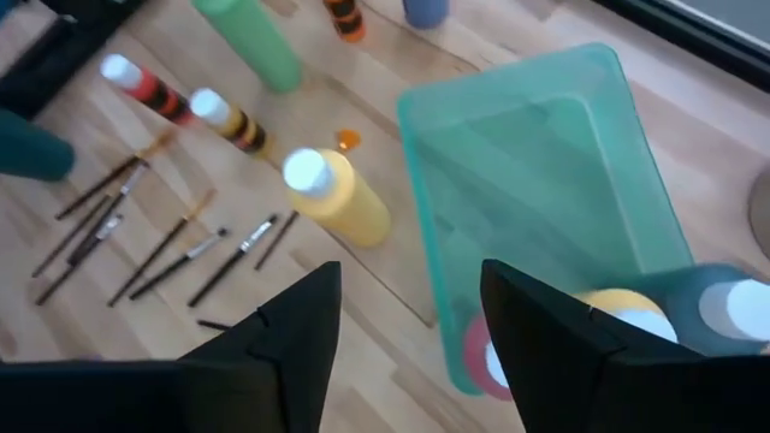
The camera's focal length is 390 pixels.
| the blue-grey located at (734, 302) distance to camera | 178 mm |
| lateral and vertical TCP move to the blue-grey located at (734, 302) | right by 151 mm / down by 44 mm |
| remaining stroke from fingertips to the yellow bottle located at (343, 199) | 151 mm |
| the yellow bottle located at (343, 199) horizontal offset from tool tip | left by 37 mm |
